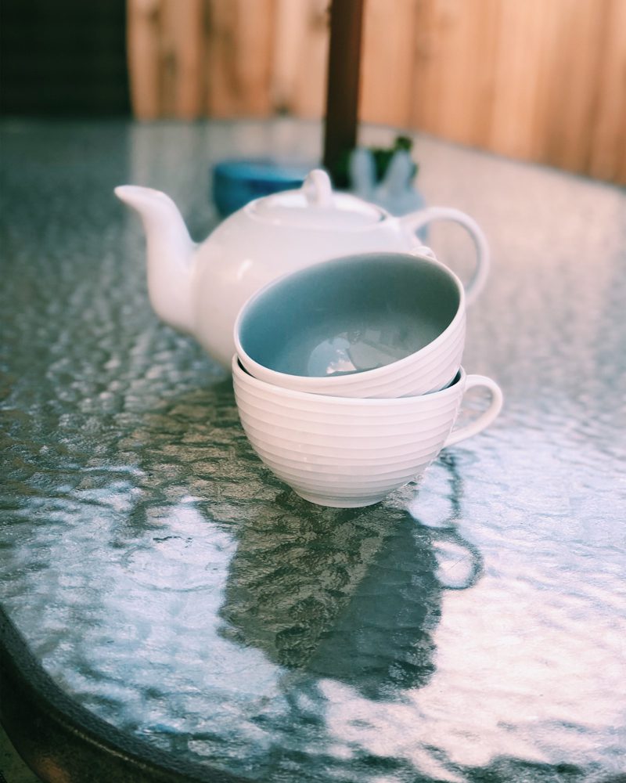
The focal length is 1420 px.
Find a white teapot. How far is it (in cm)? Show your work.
Location: (268, 250)
Edges: (149, 269), (472, 219)
Span in pixels = √((472 − 149)² + (269 − 219)²) = 327 px
Physical span ≈ 20.7 cm
Depth = focal length × physical span / span in pixels = 1420 × 20.7 / 327 = 89.9 cm
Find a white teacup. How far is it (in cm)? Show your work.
Location: (352, 435)
Edges: (249, 438), (495, 416)
Span in pixels = √((495 − 249)² + (438 − 416)²) = 247 px
Physical span ≈ 12.3 cm
Depth = focal length × physical span / span in pixels = 1420 × 12.3 / 247 = 70.7 cm
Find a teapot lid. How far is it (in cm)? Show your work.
Location: (316, 207)
Edges: (249, 204), (385, 212)
Span in pixels = √((385 − 249)² + (212 − 204)²) = 136 px
Physical span ≈ 8.6 cm
Depth = focal length × physical span / span in pixels = 1420 × 8.6 / 136 = 89.8 cm
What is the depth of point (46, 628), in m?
0.657
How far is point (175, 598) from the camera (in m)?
0.684
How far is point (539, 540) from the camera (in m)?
0.761
